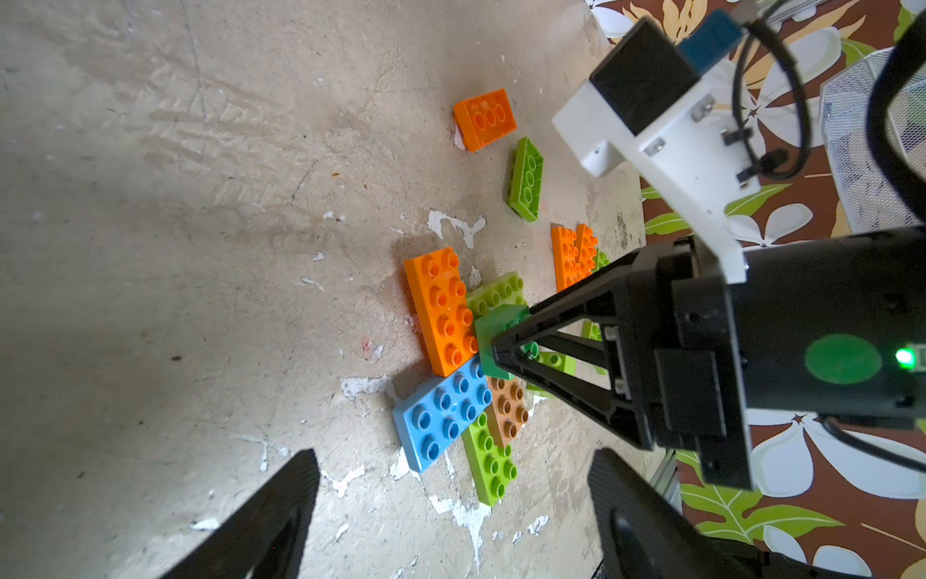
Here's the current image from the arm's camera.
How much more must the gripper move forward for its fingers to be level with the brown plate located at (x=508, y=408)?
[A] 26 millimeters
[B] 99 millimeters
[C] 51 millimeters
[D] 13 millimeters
[B] 99 millimeters

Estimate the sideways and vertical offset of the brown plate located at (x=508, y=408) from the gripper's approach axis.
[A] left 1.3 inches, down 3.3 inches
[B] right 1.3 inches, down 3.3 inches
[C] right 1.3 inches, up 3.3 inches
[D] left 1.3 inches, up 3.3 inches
[B] right 1.3 inches, down 3.3 inches

